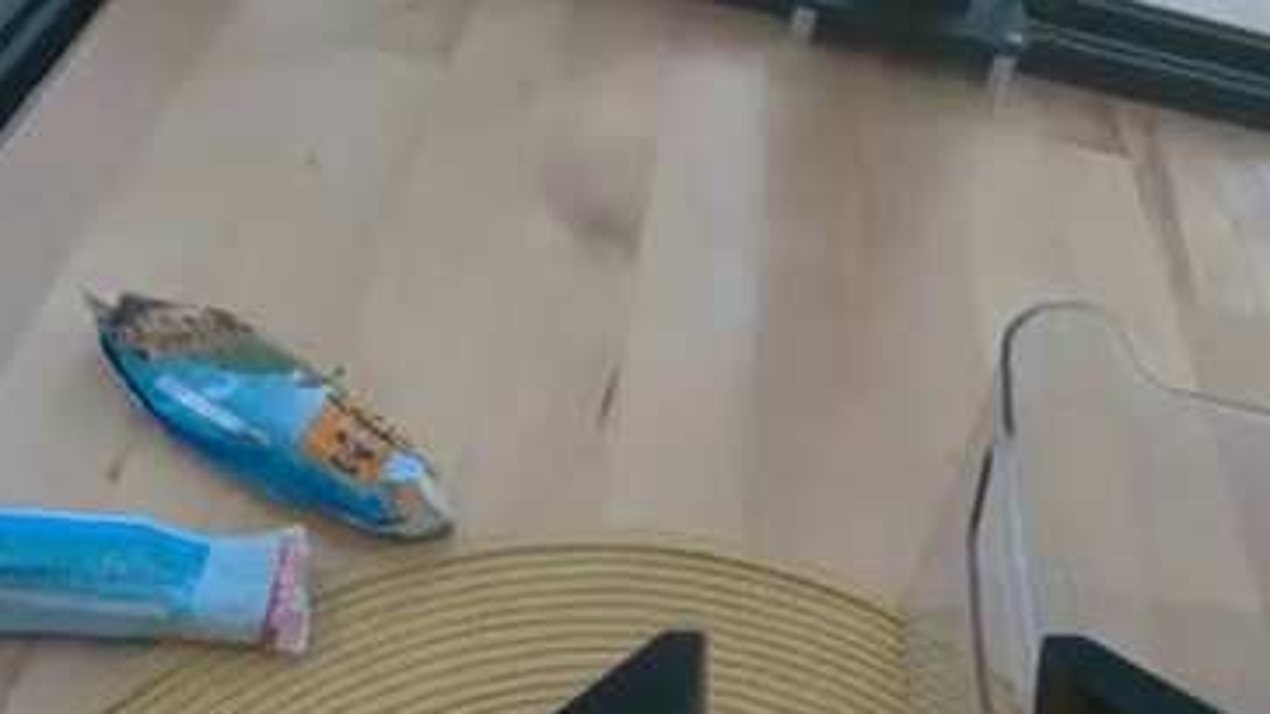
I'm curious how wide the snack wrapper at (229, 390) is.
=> 3.8 centimetres
